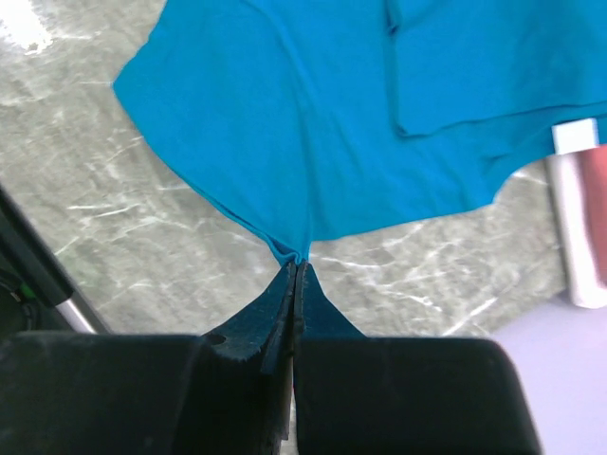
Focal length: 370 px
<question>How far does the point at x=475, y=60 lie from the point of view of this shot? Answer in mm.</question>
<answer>Estimated at 280 millimeters.</answer>
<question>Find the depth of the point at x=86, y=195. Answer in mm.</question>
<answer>Approximately 235 millimeters.</answer>
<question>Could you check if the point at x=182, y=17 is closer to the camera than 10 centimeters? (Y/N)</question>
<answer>N.</answer>
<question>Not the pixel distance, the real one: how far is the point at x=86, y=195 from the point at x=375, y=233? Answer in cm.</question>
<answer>I'd say 21.1 centimeters.</answer>
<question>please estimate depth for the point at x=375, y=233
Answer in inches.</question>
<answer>Roughly 12.2 inches from the viewpoint.</answer>
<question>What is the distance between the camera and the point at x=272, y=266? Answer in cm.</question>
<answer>Roughly 28.9 centimeters from the viewpoint.</answer>
